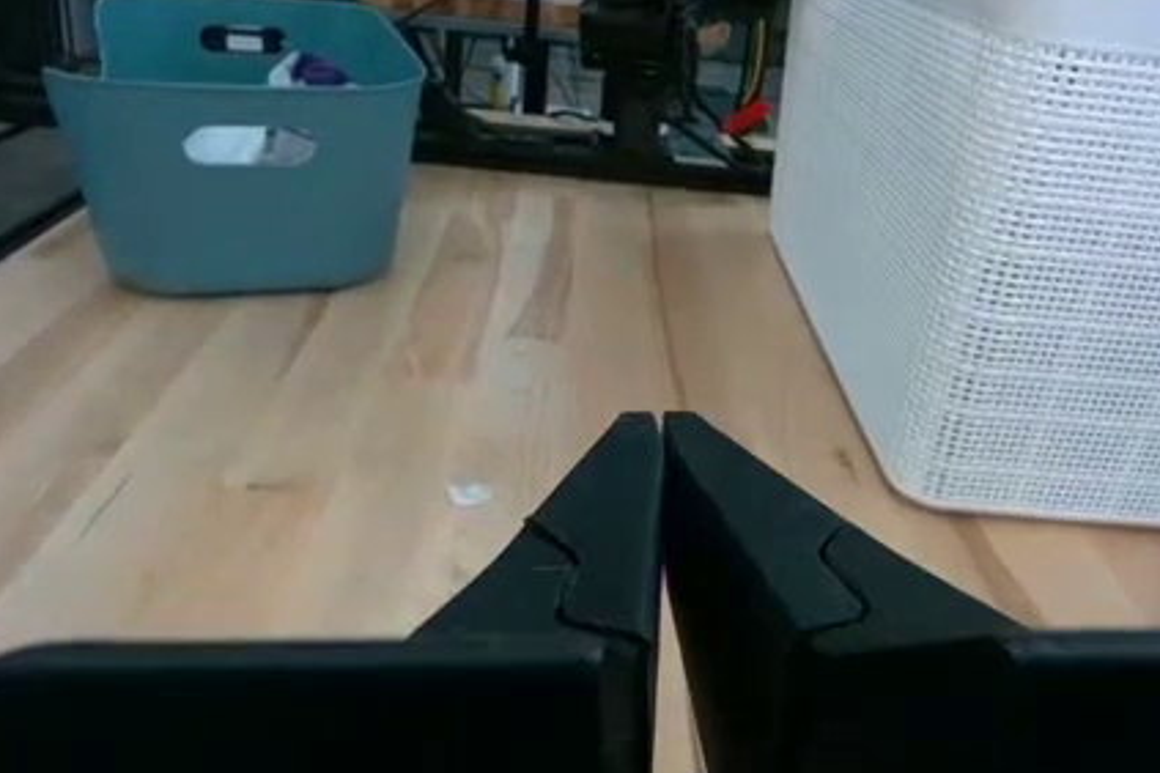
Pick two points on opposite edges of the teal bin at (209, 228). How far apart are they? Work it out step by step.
True size ≈ 16.1 cm
Edge pixels: (69, 142), (409, 142)
Size in pixels = 409 - 69 = 340 px
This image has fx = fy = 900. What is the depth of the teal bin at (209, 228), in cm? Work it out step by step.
Distance = focal length · true size / size in pixels = 900 · 16.1 / 340 = 42.6 cm
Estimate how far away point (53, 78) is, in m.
0.406
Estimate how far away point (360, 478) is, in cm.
35.4
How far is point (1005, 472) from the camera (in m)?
0.357
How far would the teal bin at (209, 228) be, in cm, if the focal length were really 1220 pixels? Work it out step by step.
Distance = focal length · true size / size in pixels = 1220 · 16.1 / 340 = 57.8 cm
